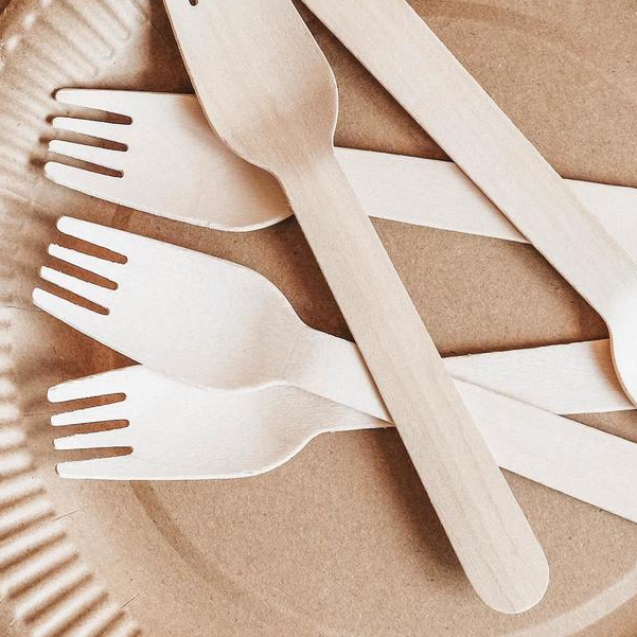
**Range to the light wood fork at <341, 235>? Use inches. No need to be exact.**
It's roughly 11 in from the lens.

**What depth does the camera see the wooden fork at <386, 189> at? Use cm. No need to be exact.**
About 28 cm.

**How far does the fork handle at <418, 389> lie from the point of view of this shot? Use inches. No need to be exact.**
About 11 in.

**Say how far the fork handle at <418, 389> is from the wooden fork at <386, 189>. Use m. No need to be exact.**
My estimate is 0.04 m.

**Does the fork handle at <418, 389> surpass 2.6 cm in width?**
No.

